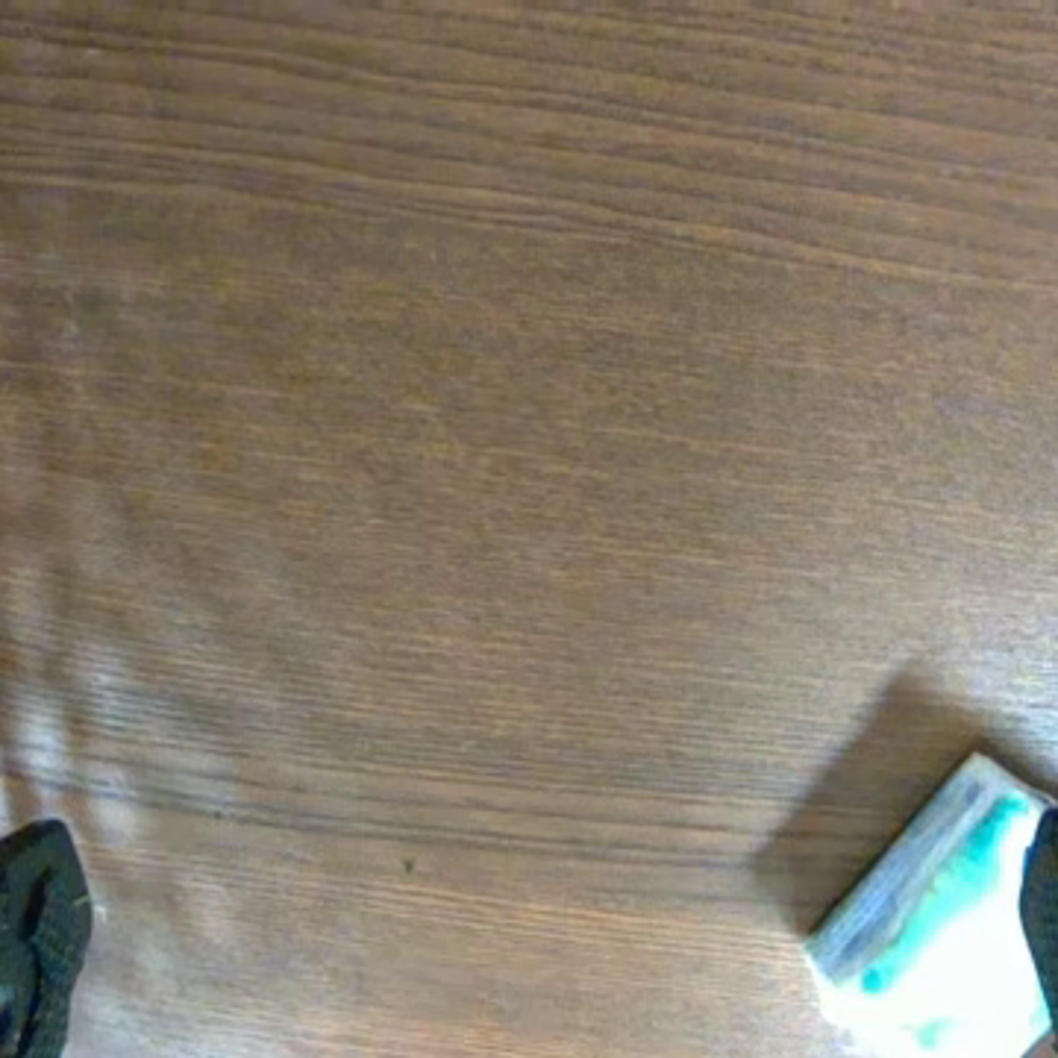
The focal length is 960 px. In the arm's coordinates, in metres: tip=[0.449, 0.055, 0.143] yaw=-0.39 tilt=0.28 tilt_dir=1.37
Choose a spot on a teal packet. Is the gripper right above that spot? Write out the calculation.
Teal packet: pixel (941, 927)
Where the gripper would land: (591, 554)
Error right in the image ≈ 0.092 m
Error up in the image ≈ -0.092 m
Image right, in the arm's axes = (cos(yaw), sin(yaw)) = (cos(-0.39), sin(-0.39)) = (0.925, -0.380)
Image up, in the arm's axes = (-sin(yaw), cos(yaw)) = (0.380, 0.925)
Move = error right · image right + error up · image up = 0.092 · (0.925, -0.380) + (-0.092) · (0.380, 0.925) = (0.050, -0.120) m
New position = tip + move = (0.449, 0.055) + (0.050, -0.120) = (0.499, -0.065) m
Distance to move = √(0.050² + (-0.120)²) = 0.130 m
Lined up (within 0.02 m)? 0.130 ≥ 0.02, so no
